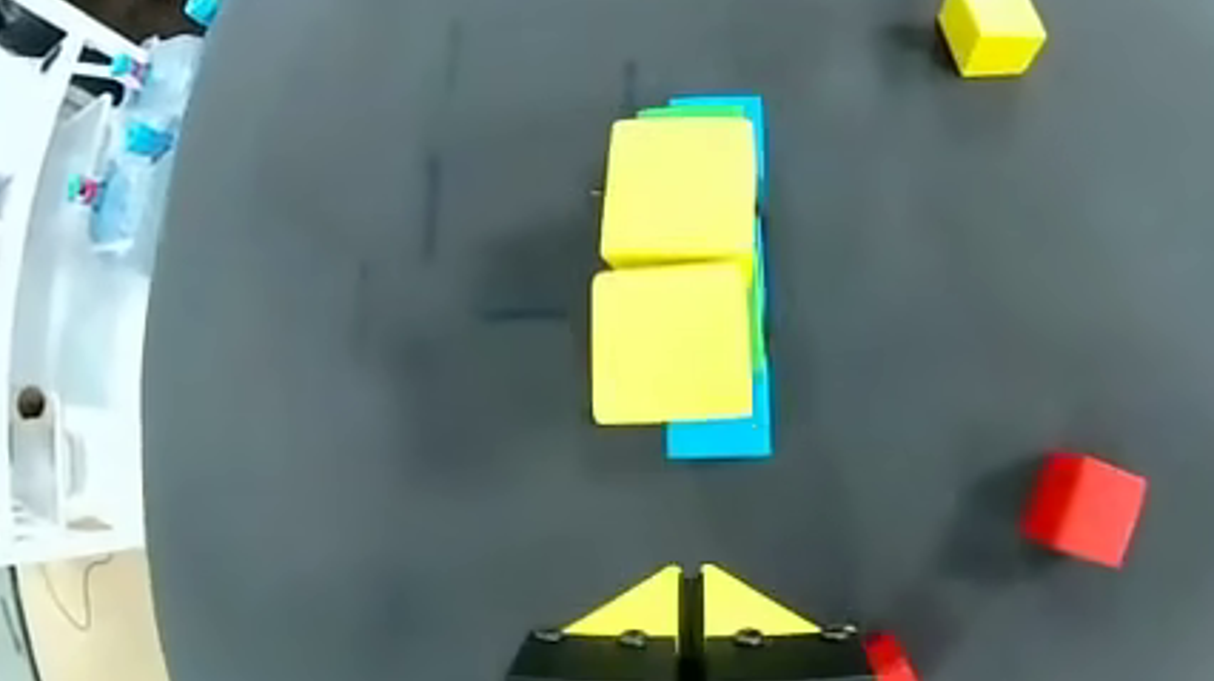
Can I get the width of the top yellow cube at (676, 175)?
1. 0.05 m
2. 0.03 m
2
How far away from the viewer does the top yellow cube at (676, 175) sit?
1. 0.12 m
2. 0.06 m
1
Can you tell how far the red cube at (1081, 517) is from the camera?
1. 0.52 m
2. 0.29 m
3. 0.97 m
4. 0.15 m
4
